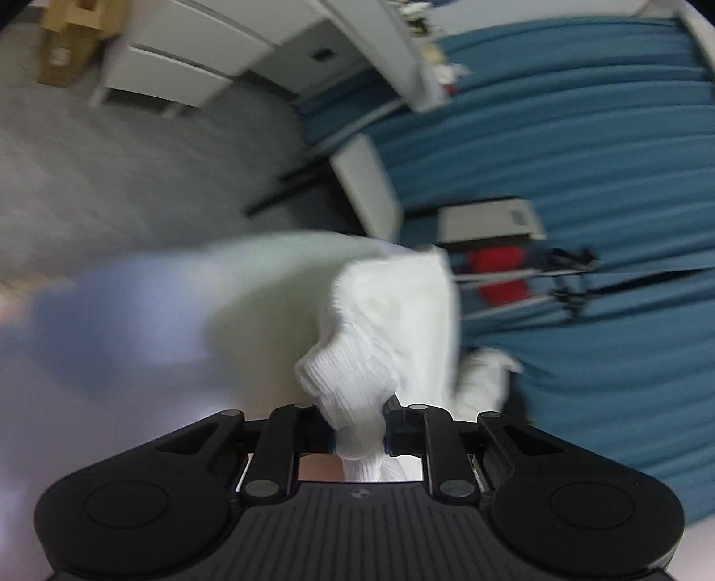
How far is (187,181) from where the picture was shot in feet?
3.130

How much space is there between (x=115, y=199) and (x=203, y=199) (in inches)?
13.44

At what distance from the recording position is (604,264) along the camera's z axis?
1.296m

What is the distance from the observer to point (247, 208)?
3.961ft

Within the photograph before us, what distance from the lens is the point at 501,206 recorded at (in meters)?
1.292

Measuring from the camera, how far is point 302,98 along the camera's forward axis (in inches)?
62.69

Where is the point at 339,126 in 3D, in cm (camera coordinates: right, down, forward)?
(-14.7, -104.0, 163.9)

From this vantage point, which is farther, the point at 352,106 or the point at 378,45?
the point at 352,106

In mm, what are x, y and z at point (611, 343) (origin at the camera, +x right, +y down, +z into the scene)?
(1227, 145, 1337)

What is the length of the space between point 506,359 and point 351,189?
107.3 cm

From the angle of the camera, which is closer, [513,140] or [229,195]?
[229,195]

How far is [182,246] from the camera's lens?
3.012 feet

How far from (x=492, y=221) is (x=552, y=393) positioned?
38.09 inches

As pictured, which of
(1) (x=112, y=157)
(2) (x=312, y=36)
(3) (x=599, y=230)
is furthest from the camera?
(3) (x=599, y=230)

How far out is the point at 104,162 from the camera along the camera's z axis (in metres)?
0.673

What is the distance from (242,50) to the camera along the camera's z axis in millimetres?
657

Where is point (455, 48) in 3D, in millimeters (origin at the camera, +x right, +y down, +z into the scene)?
(474, -1414, 1307)

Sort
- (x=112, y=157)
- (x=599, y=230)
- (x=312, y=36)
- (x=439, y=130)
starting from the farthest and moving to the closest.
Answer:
(x=439, y=130) → (x=599, y=230) → (x=312, y=36) → (x=112, y=157)

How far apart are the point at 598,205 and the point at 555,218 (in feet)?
0.803

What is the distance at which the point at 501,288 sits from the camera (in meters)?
1.459

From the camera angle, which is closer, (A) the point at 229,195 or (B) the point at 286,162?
(A) the point at 229,195

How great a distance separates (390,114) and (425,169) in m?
0.384

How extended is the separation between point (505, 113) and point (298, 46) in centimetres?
104.2
